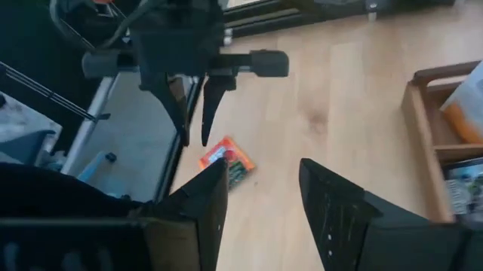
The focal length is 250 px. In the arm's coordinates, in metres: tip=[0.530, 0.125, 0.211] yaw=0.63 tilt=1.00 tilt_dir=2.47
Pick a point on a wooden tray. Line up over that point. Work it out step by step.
Wooden tray: at (423, 135)
Where the gripper would land: (324, 247)
Offset right in the picture ≈ 0.119 m
Offset up in the picture ≈ 0.088 m
Picture right, in the arm's axes = (cos(yaw), sin(yaw)) = (cos(0.63), sin(0.63)) = (0.808, 0.589)
Picture up, in the arm's axes = (-sin(yaw), cos(yaw)) = (-0.589, 0.808)
Move = offset right * picture right + offset up * picture up = 0.119 * (0.808, 0.589) + 0.088 * (-0.589, 0.808) = (0.044, 0.141) m
New position = tip + move = (0.530, 0.125) + (0.044, 0.141) = (0.574, 0.266) m
Distance to move = sqrt(0.044^2 + 0.141^2) = 0.148 m
Lined up before the move (within 0.02 m)? 0.148 >= 0.02, so no
